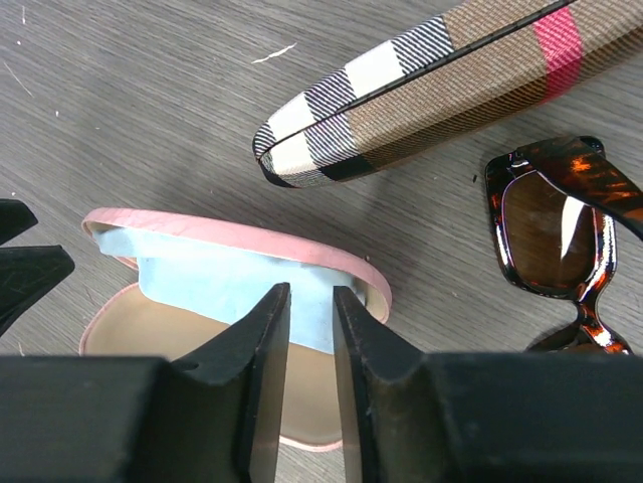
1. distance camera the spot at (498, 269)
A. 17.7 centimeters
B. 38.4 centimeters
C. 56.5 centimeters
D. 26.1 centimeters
A
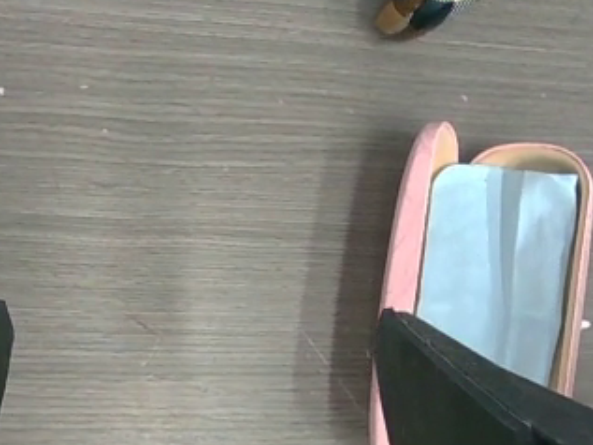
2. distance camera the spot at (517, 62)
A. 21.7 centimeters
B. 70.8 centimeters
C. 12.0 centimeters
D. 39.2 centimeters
D
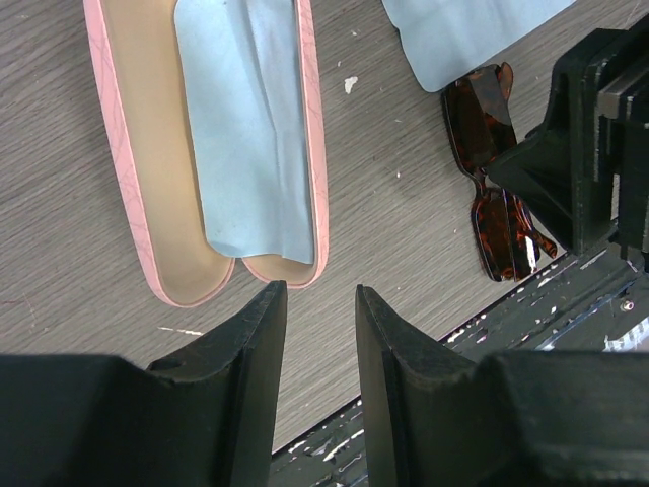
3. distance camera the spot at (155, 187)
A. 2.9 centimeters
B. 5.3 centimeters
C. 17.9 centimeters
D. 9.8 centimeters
C
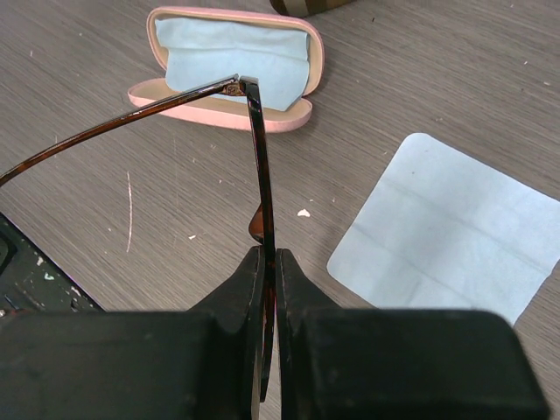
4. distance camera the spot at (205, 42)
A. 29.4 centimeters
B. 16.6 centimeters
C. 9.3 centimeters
A
